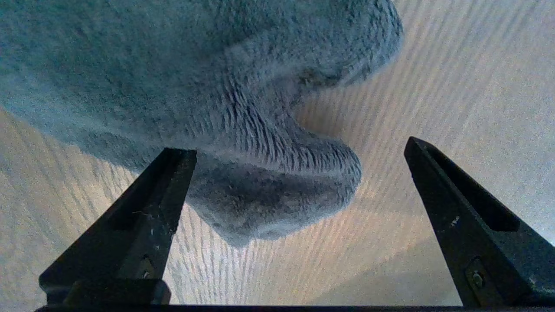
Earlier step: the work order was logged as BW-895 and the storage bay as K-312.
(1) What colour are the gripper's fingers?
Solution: Black
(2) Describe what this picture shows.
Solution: A crumpled, fuzzy blue-grey cloth lies on a light wood-grain surface, with two dark gripper fingers reaching in from the bottom corners.
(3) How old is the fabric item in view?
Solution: The photo can't show its age.
(4) Which lies at the greater depth: the spot at (215,281) or the spot at (455,78)?
Solution: the spot at (215,281)
(5) What depth does the camera see the spot at (198,288) at?
Solution: approximately 24.4 cm
(6) Tell me how far into the scene the spot at (238,268) sits, measured from the camera.
Solution: approximately 23.1 cm
(7) Which object lies further away from the lens, the cloth at (242,130) or the spot at (302,112)?
Solution: the spot at (302,112)
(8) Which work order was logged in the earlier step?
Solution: BW-895
